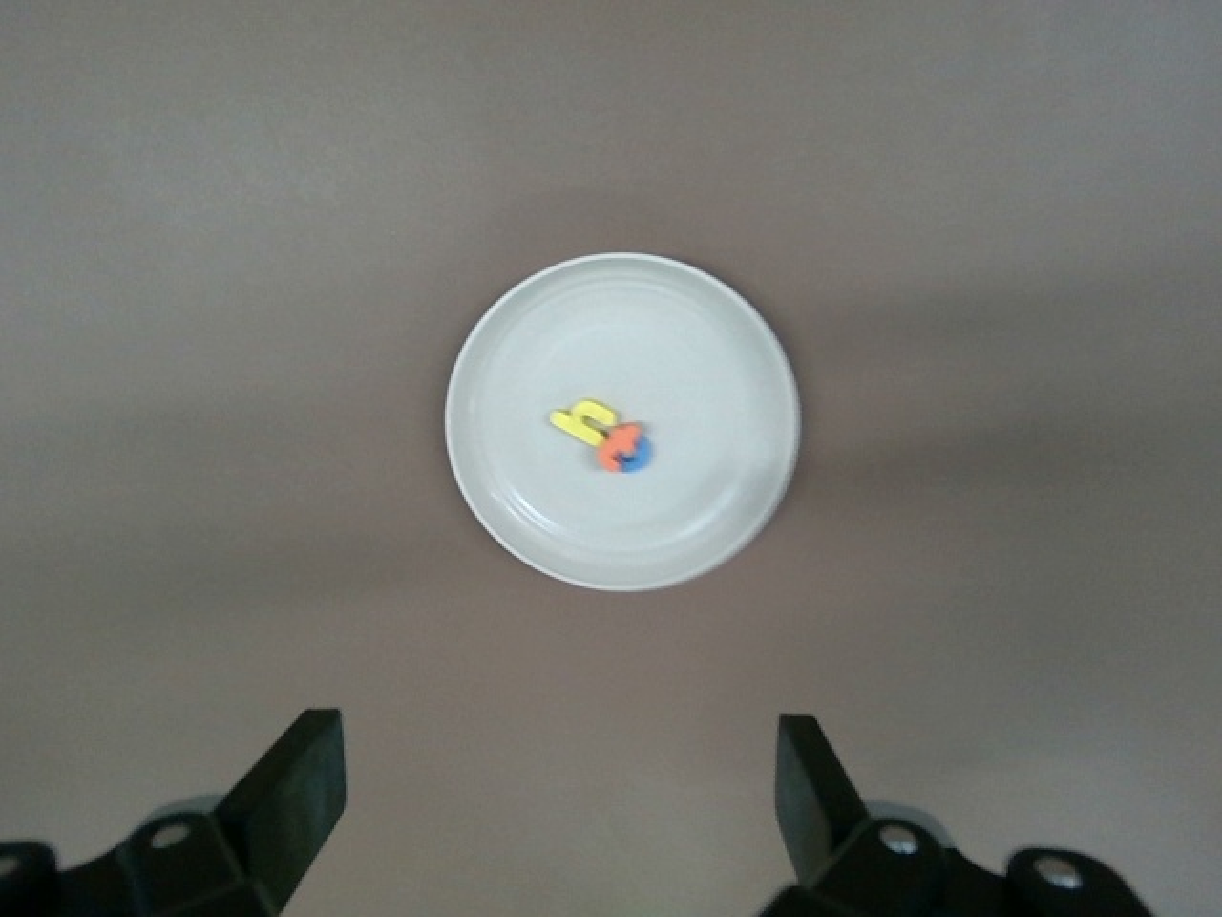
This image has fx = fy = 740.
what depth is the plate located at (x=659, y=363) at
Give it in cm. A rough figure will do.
42 cm
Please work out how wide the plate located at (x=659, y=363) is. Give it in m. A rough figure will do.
0.20 m
